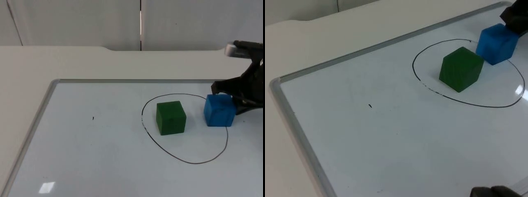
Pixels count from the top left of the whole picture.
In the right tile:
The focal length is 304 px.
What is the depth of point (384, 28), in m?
0.69
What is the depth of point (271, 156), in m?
0.46
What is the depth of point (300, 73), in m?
0.59
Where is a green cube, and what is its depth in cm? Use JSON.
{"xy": [460, 70], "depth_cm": 51.3}
